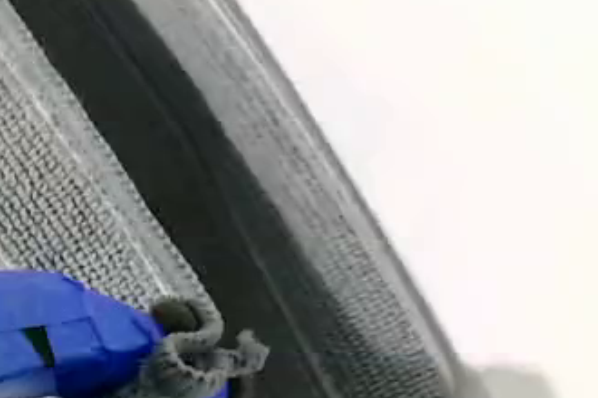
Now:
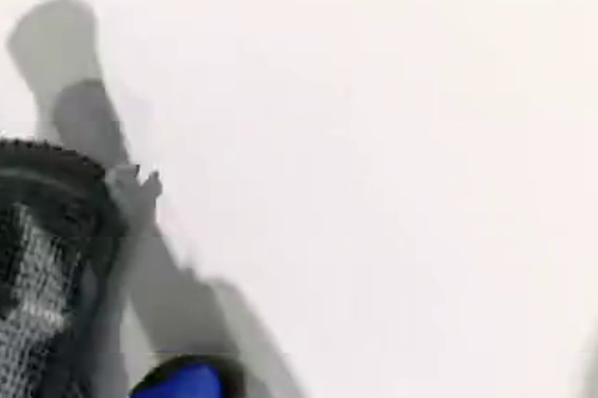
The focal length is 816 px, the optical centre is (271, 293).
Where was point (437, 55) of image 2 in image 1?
out of view
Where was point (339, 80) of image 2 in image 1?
out of view
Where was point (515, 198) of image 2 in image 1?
out of view
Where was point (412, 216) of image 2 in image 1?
out of view
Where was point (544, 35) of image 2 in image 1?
out of view
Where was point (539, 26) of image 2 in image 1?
out of view
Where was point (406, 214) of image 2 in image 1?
out of view
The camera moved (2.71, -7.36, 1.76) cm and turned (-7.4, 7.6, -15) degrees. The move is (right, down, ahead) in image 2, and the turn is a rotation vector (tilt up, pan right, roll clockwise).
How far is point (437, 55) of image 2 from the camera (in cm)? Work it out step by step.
Match in image 1: out of view, so can't triangulate
Depth ≈ 11.7 cm
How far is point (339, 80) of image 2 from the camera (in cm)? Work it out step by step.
Match in image 1: out of view, so can't triangulate
Depth ≈ 12.5 cm
